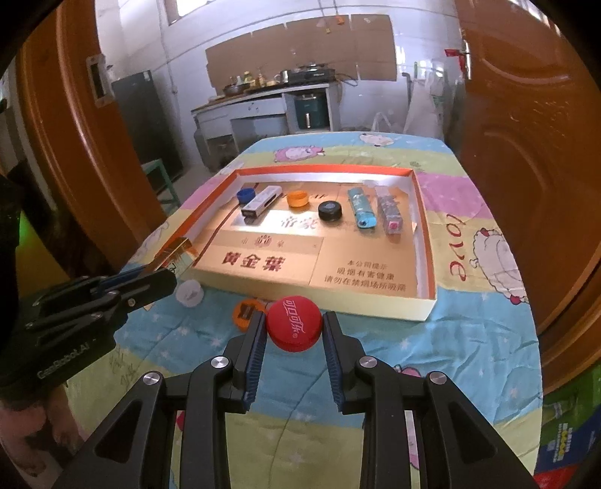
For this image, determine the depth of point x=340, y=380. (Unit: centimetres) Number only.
7.2
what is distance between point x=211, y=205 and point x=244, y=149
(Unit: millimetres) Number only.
1806
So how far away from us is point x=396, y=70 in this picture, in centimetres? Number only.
132.3
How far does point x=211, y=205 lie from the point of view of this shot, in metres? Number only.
0.338
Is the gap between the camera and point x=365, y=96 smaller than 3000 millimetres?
yes
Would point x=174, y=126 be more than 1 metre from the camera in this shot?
yes
